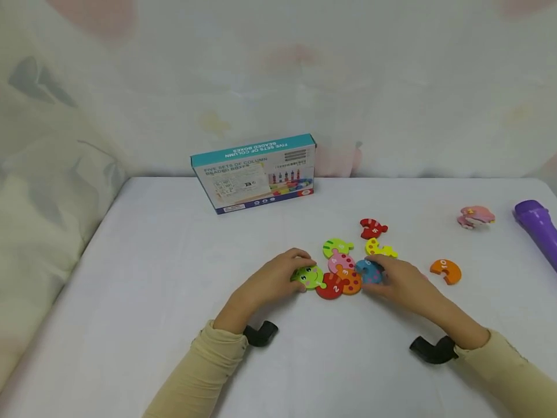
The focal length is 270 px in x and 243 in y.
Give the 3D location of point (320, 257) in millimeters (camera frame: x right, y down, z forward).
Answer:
(81, 103, 521)

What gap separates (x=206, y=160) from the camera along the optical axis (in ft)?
1.60

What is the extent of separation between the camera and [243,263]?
0.55m

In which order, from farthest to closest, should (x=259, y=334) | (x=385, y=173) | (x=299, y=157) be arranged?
1. (x=385, y=173)
2. (x=299, y=157)
3. (x=259, y=334)

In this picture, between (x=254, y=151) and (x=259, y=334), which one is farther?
(x=254, y=151)

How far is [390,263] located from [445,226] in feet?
0.70

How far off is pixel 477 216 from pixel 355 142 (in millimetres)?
292

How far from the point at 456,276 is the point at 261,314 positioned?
35.5 centimetres

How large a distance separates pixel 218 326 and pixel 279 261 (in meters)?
0.14

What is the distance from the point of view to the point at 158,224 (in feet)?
2.04

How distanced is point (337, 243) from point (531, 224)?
383mm

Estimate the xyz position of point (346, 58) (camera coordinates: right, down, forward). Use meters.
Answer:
(0.110, -0.270, 0.436)

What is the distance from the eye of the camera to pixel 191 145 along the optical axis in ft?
2.00

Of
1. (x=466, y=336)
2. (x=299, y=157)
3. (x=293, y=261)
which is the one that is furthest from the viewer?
(x=299, y=157)

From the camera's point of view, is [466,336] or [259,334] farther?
[259,334]

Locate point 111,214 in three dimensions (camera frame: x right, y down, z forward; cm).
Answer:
(-38.2, 1.3, 65.0)

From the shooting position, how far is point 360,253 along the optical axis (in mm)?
519

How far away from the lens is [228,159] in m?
0.49

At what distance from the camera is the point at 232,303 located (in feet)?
1.32

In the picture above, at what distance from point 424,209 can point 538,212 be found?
202 mm

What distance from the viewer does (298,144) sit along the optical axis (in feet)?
1.64

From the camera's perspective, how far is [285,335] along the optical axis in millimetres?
438

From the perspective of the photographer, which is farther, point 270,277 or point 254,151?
point 254,151
